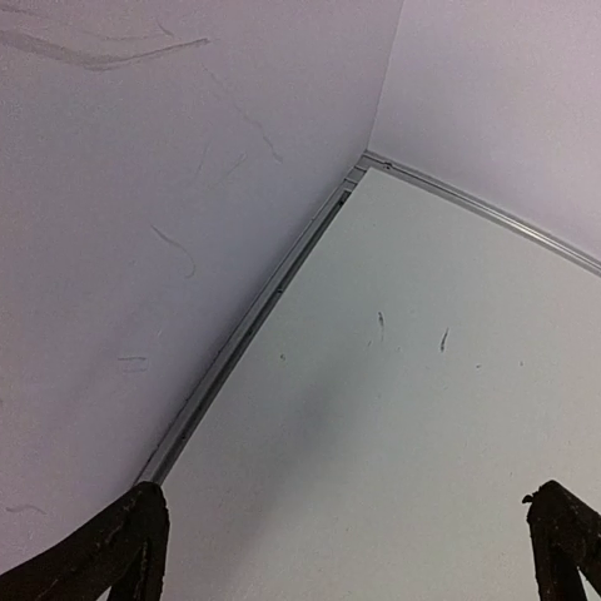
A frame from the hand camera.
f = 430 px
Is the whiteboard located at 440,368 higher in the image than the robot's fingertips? Yes.
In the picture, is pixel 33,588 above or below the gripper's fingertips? In the picture, pixel 33,588 is below the gripper's fingertips.
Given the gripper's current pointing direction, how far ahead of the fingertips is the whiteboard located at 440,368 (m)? The whiteboard located at 440,368: 0.249 meters.
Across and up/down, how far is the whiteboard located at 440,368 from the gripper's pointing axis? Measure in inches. It's 3.1 inches right and 5.4 inches down.
